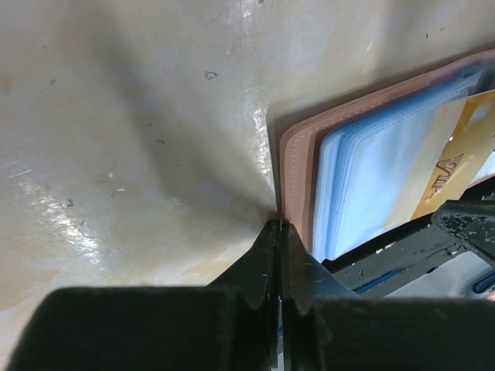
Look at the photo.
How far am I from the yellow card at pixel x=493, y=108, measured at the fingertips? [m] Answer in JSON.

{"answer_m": 0.103}

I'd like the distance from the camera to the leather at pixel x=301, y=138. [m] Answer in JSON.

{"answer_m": 0.108}

